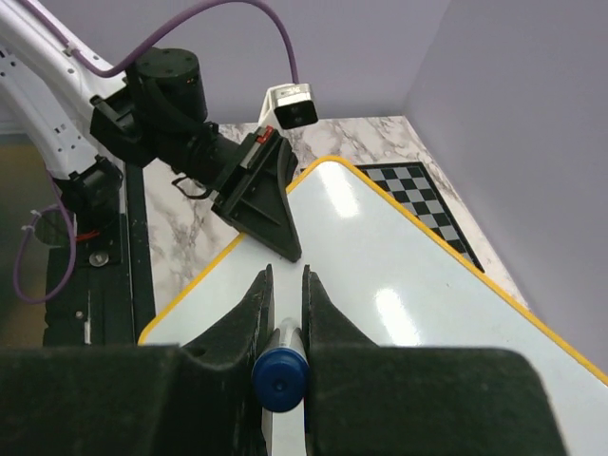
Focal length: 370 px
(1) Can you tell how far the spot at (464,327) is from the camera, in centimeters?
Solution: Along the camera's viewing axis, the spot at (464,327) is 31.5 cm out.
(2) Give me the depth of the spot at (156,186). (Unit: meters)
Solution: Relative to the camera, the spot at (156,186) sits at a depth of 0.761 m.
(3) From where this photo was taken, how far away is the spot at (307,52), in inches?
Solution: The depth of the spot at (307,52) is 33.7 in.
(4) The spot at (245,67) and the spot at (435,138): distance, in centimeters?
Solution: The real-world distance between the spot at (245,67) and the spot at (435,138) is approximately 51.2 cm.
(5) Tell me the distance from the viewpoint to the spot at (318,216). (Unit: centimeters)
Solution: The distance from the camera to the spot at (318,216) is 36.3 cm.
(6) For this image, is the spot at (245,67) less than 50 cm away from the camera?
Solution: No.
